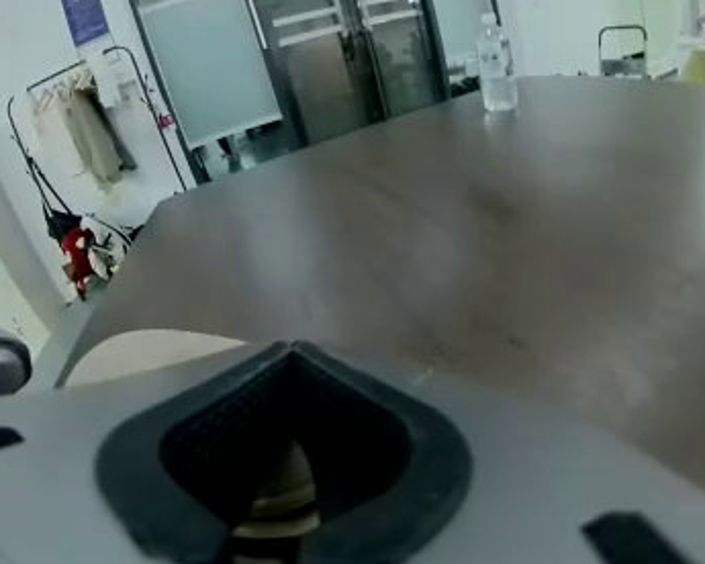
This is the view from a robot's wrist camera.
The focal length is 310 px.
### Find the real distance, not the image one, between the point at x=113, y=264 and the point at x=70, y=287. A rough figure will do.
~1.0 m.

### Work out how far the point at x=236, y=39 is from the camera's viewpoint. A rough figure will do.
~1.8 m.

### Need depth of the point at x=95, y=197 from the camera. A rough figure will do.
~1.7 m.

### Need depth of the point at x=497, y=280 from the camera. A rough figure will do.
~0.2 m.

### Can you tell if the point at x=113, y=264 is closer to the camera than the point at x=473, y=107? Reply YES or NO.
NO.

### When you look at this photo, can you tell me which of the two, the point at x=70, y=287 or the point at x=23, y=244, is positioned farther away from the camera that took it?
The point at x=70, y=287.

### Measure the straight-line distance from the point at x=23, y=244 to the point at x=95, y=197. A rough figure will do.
~0.9 m.

